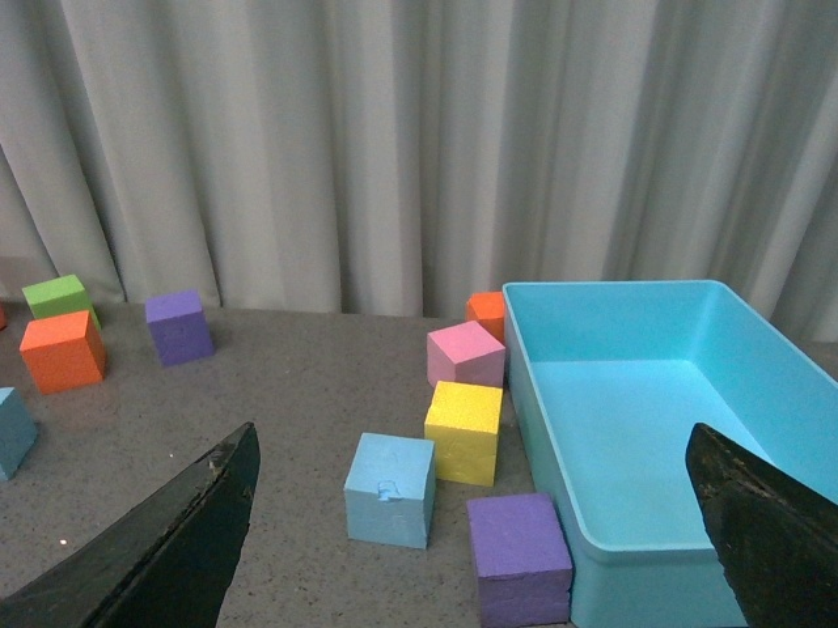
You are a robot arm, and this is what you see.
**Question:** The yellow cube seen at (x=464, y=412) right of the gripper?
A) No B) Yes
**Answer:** B)

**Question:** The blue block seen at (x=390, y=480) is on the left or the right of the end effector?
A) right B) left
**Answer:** B)

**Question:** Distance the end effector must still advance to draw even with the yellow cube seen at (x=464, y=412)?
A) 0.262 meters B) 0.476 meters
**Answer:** A)

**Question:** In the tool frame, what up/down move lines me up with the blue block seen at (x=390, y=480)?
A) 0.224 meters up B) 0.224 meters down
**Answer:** B)

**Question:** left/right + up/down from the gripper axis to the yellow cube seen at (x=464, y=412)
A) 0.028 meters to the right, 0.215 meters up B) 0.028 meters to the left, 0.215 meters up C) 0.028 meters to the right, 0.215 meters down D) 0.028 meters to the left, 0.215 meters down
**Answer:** C)

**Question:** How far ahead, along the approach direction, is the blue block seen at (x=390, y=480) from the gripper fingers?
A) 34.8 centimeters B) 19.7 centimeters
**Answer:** B)

